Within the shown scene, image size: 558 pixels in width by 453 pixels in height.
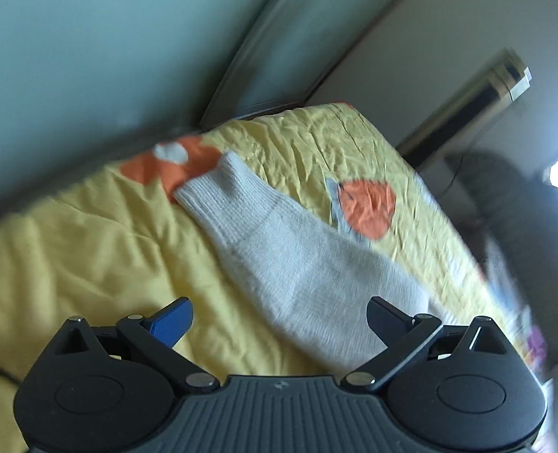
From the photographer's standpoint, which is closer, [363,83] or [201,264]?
[201,264]

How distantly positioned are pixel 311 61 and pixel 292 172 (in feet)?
3.29

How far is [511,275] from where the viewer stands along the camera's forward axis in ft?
3.40

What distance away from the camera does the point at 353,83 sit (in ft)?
4.04

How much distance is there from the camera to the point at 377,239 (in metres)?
0.32

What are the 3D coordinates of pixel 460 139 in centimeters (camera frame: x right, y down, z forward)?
(61.5, -30.2, 74.7)

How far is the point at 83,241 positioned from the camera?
129mm

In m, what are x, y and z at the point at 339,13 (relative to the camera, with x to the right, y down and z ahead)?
(0.221, -0.785, 0.760)

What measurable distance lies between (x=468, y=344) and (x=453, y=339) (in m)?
0.01

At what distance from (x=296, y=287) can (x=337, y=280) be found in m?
0.04

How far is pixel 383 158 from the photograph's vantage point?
0.49 meters

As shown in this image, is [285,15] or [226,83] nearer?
[285,15]

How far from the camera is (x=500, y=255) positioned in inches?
38.46

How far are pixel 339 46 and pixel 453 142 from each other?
0.71 metres

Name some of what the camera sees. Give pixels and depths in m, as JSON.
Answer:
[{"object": "sleeve", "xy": [291, 254], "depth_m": 0.211}]

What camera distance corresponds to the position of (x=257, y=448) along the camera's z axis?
3.8 centimetres

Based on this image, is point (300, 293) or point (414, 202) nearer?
point (300, 293)

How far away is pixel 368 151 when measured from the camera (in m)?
0.46
